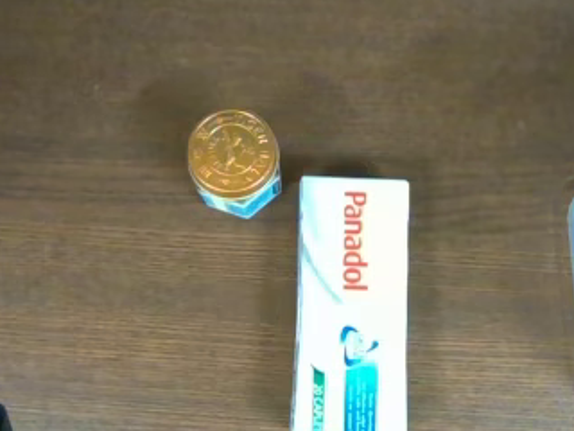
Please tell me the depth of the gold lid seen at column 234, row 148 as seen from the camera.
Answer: Approx. 25.2cm.
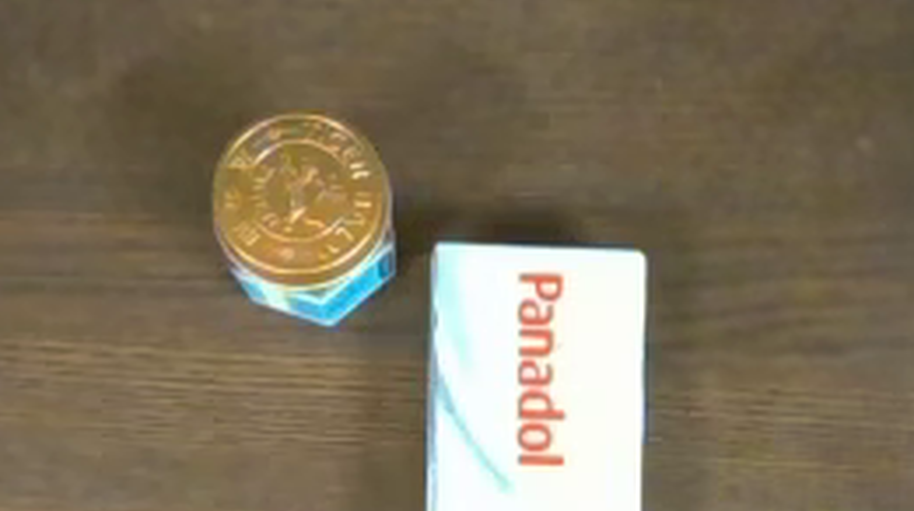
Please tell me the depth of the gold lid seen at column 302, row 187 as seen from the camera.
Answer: Approx. 25.1cm.
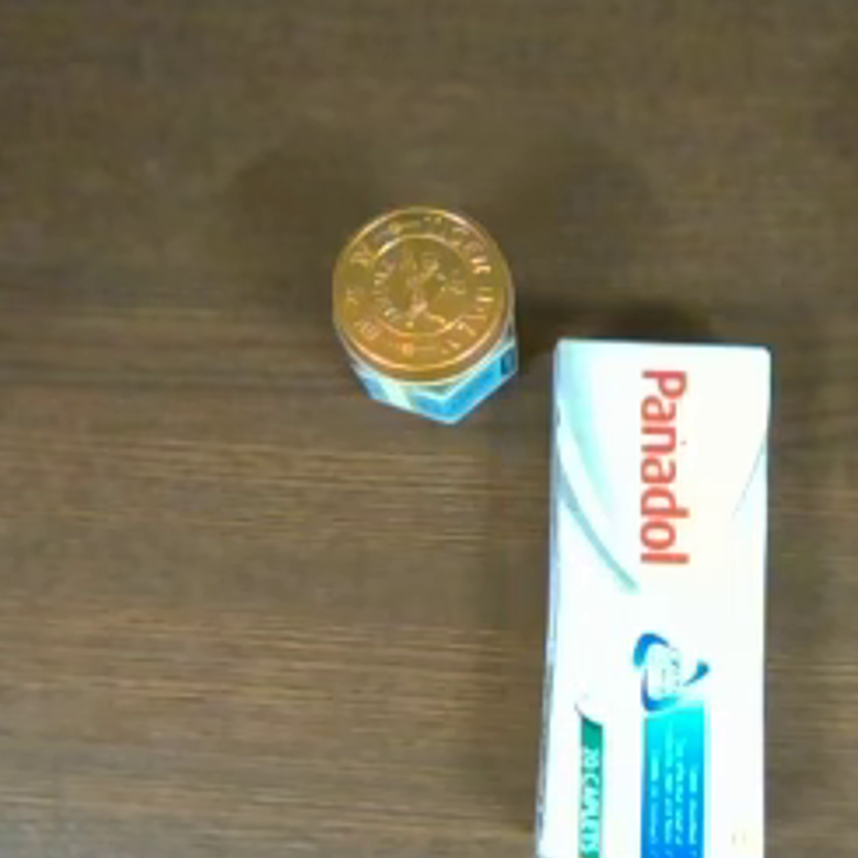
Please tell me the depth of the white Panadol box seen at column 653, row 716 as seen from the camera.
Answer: Approx. 25.3cm.
